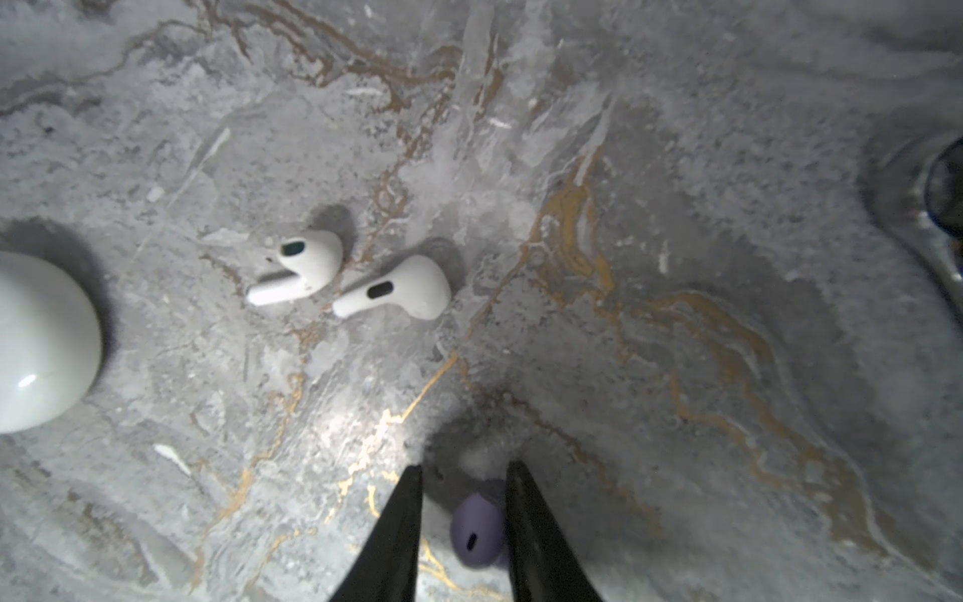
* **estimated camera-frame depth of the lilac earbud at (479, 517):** 4 inches
